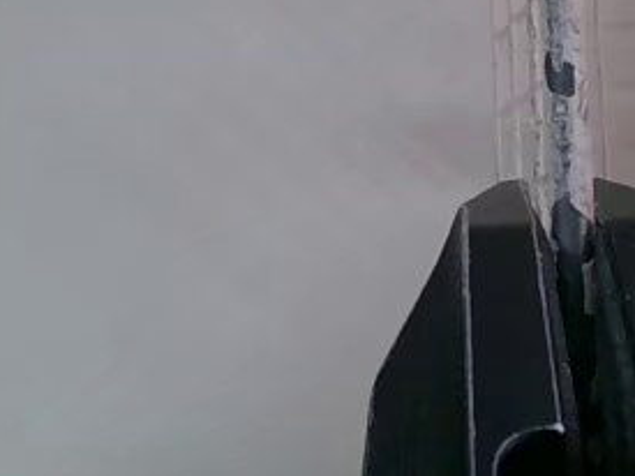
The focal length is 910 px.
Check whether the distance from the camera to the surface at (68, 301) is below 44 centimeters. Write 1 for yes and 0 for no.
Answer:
1
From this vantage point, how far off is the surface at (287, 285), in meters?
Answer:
0.183 meters
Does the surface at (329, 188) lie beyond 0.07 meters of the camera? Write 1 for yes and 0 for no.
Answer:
1
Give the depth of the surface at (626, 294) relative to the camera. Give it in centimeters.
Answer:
6.9 centimeters
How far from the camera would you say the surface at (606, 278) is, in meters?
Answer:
0.072 meters
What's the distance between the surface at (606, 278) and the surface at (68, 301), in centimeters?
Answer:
13.5 centimeters
